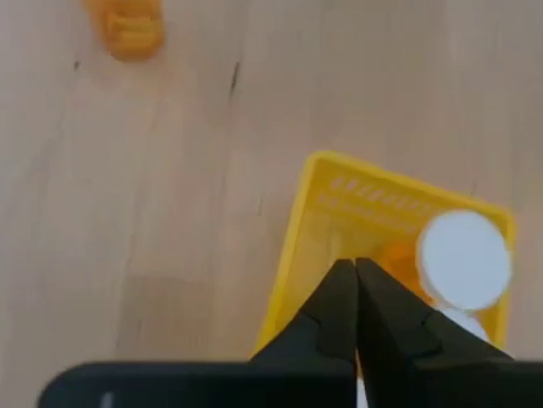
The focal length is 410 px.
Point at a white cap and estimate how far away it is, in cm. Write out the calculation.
Position in the image: (463, 261)
Edge pixels: (464, 211), (464, 310)
Apparent size = 310 - 211 = 99 px
Actual size ≈ 4.4 cm
Distance = focal length × actual size / apparent size = 410 × 4.4 / 99 = 18.2 cm
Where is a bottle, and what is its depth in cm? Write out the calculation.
Position in the image: (126, 16)
Edge pixels: (92, 26), (162, 26)
Apparent size = 162 - 92 = 70 px
Actual size ≈ 3.4 cm
Distance = focal length × actual size / apparent size = 410 × 3.4 / 70 = 19.9 cm
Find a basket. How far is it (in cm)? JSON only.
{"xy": [364, 208], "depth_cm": 21.7}
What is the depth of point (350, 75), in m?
0.258
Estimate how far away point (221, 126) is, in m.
0.231
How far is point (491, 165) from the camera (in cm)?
27.3
